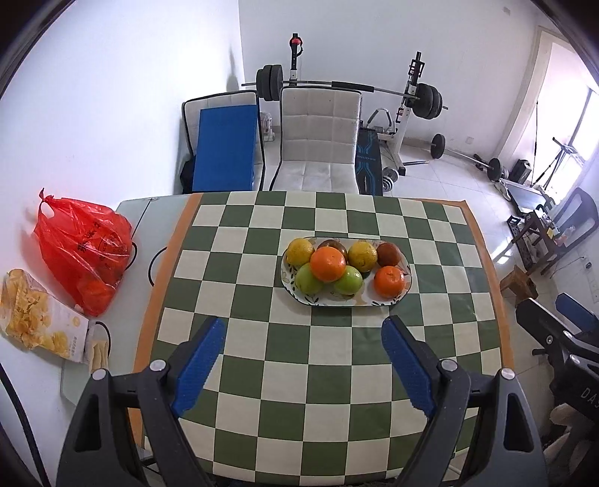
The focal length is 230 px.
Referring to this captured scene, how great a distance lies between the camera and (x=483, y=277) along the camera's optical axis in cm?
45.8

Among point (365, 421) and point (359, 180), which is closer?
point (365, 421)

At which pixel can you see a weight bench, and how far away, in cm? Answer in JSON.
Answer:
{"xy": [369, 157], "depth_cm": 157.5}

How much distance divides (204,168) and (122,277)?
66.1cm

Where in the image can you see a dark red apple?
(335, 245)

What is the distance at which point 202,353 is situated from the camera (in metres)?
0.089

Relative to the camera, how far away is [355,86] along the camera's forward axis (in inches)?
53.13

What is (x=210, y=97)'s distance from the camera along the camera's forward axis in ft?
2.782

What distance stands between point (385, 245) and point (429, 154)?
2230 mm

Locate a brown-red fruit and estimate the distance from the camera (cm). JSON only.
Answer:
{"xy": [389, 254], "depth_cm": 42.6}

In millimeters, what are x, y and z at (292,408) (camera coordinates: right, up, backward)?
(-16, -260, -326)

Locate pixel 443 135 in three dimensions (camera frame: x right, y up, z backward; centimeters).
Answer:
(151.7, 127.2, -187.6)

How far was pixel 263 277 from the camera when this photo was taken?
460 mm

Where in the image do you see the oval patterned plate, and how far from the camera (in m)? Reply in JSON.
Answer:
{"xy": [406, 283], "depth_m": 0.428}

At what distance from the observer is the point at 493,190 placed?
1.786m

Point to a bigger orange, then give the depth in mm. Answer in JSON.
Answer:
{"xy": [328, 264], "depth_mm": 368}

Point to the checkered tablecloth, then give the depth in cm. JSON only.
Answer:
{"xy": [262, 375], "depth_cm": 35.7}

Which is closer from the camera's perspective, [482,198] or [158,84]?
[158,84]

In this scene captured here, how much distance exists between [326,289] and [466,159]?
2.744m

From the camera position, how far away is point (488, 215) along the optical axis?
5.104 ft

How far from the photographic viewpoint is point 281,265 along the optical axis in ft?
1.451

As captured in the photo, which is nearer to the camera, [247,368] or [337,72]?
[247,368]

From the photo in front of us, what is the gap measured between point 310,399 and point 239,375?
0.131m
